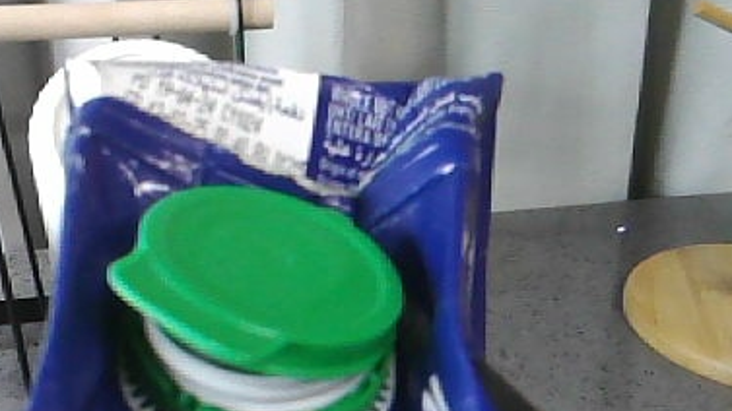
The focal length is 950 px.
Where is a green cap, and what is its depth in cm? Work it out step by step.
Location: (265, 280)
Edges: (136, 245), (397, 320)
Size in the image = √((397 − 136)² + (320 − 245)²) = 272 px
Physical size ≈ 2.9 cm
Depth = focal length × physical size ÷ size in the image = 950 × 2.9 ÷ 272 = 10.1 cm
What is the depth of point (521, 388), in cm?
43.7
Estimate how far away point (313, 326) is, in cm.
9.6
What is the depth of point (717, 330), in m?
0.46
